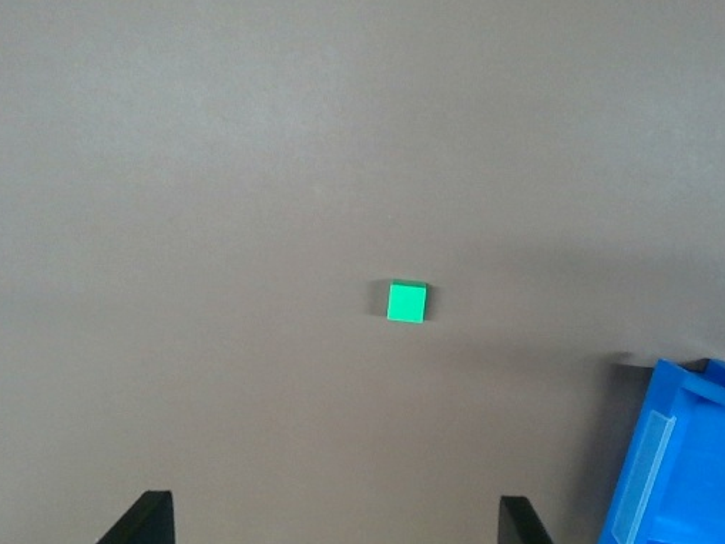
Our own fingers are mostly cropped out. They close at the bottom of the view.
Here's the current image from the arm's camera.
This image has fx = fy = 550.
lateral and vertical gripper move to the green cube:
Right: 1.7 inches and up: 2.2 inches
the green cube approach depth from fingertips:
15.2 inches
